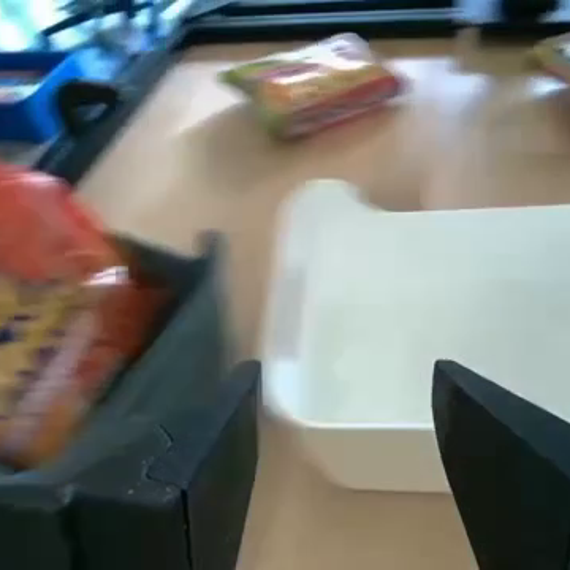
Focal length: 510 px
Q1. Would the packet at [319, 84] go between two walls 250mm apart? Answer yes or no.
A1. Yes

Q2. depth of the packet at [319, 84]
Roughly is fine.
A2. Roughly 424mm

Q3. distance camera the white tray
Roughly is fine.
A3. Roughly 287mm

